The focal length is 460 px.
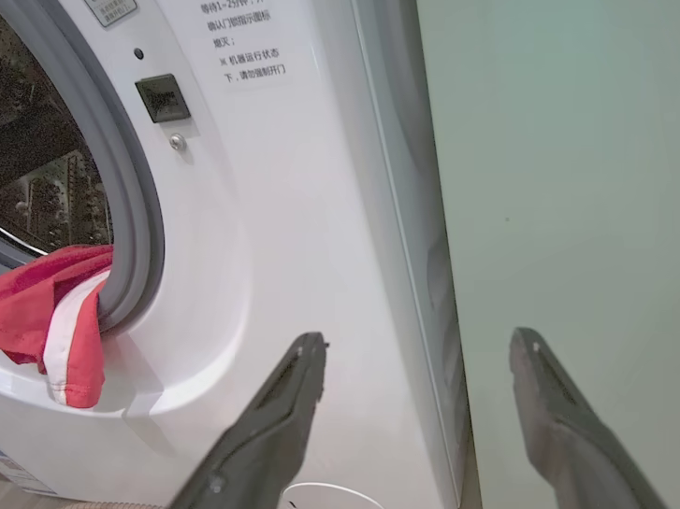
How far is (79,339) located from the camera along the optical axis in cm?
36.8

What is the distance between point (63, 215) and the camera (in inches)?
24.19

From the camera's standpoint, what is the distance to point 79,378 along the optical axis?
37.0cm

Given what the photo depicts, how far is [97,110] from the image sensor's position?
10.57 inches

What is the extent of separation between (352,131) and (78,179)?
0.559 metres

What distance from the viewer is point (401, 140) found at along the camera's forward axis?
22.8cm

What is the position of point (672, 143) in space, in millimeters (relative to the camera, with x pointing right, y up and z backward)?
(141, 48, -177)

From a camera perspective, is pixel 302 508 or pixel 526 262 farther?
pixel 302 508

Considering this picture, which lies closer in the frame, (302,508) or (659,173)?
(659,173)

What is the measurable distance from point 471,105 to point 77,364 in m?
0.339

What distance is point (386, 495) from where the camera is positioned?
0.406 meters

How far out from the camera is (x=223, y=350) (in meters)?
0.357

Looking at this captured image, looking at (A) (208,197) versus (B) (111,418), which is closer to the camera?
(A) (208,197)

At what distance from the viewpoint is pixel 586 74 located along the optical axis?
0.174 metres

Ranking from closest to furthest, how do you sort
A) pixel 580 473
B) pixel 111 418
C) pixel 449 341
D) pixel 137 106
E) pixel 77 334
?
pixel 580 473 → pixel 137 106 → pixel 449 341 → pixel 77 334 → pixel 111 418

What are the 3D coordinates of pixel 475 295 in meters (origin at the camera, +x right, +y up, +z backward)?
(0.076, -0.024, -0.252)

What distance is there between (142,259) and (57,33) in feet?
0.459

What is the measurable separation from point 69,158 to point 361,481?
55.3cm

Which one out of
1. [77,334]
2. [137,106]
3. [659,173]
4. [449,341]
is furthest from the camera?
[77,334]

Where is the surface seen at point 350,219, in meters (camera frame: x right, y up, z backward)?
(0.005, 0.017, -0.241)

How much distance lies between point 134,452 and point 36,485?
0.885ft

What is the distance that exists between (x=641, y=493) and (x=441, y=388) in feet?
0.938

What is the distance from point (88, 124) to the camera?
27.5 cm
